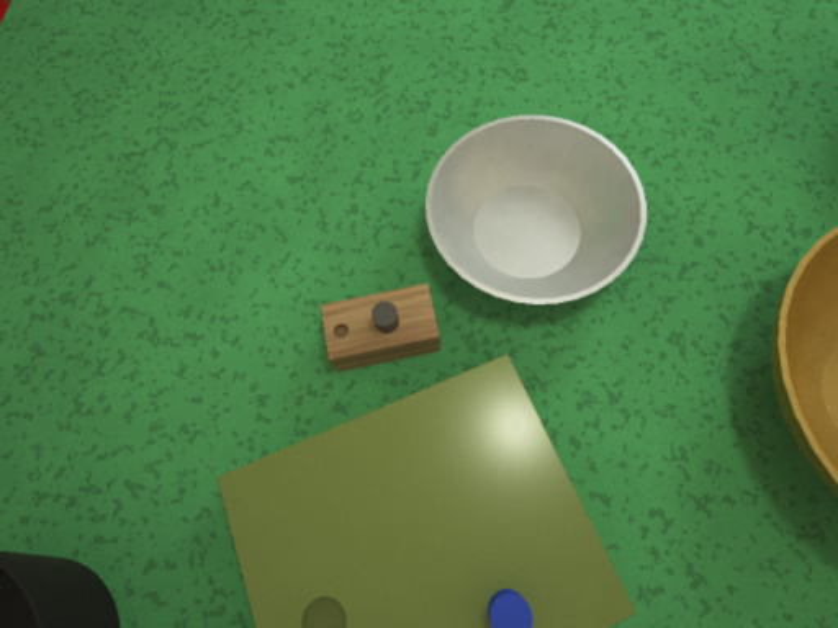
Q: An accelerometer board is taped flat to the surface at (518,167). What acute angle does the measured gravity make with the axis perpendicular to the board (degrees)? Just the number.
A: 42
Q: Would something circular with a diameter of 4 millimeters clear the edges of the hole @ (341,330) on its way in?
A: yep
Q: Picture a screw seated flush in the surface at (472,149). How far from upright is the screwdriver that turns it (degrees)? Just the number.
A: 61
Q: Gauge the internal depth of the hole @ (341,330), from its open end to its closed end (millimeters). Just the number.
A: 6
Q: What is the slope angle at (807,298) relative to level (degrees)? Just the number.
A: 50
